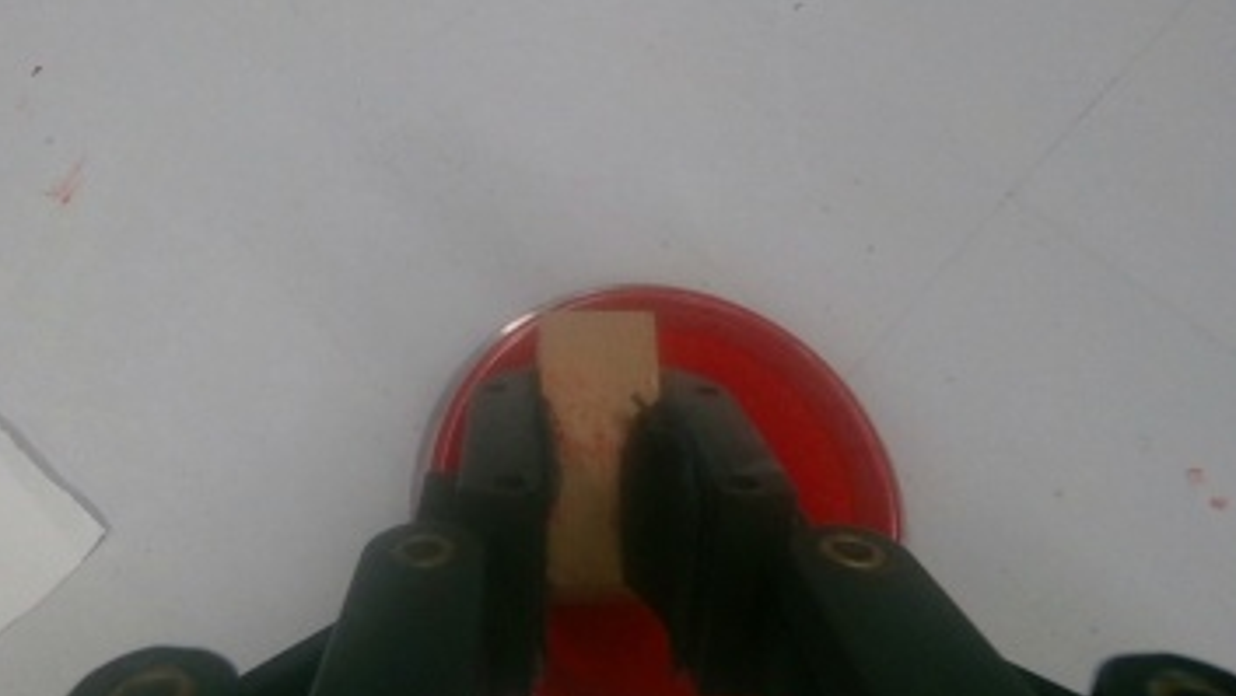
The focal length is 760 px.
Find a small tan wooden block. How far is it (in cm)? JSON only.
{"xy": [596, 344], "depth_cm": 9.7}
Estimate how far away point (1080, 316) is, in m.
0.158
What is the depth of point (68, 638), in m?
0.120
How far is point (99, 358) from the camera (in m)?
0.139
